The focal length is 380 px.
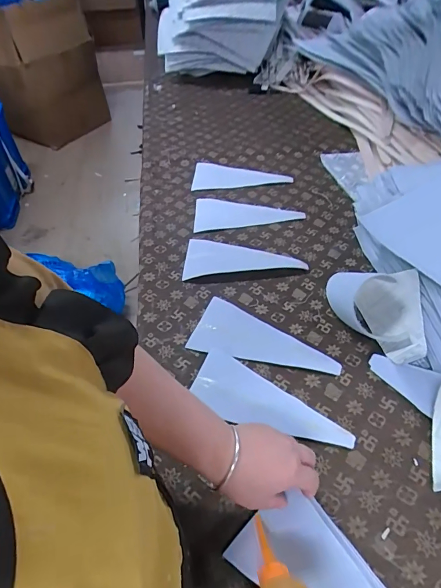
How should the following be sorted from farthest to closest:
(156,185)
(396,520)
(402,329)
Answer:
1. (156,185)
2. (402,329)
3. (396,520)

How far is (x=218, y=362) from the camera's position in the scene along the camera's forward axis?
1.878 feet

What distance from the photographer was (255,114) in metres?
1.078

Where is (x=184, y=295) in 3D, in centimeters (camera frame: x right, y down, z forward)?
(-6.2, 0.3, 66.5)

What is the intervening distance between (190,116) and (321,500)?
0.971 m

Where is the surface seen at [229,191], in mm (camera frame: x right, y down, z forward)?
(20, -229, 846)

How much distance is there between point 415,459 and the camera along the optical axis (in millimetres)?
480

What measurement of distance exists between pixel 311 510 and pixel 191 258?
455mm

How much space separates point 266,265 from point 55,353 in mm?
527

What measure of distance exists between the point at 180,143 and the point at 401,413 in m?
0.794

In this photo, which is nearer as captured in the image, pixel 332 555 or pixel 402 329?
pixel 332 555

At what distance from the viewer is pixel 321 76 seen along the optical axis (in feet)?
3.530

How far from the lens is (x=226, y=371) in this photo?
563 mm

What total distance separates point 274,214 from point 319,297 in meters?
0.229

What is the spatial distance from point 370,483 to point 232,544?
7.16 inches

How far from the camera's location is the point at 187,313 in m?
0.637

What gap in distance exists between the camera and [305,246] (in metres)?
0.738

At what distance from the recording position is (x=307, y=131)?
3.250 ft

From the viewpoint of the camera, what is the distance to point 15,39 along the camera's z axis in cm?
161.8

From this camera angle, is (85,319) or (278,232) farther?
(278,232)

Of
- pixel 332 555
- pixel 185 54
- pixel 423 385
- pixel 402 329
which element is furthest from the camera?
pixel 185 54

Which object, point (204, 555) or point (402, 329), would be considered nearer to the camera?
point (204, 555)

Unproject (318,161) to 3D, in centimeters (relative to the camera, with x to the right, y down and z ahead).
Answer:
(23.5, -31.9, 91.4)
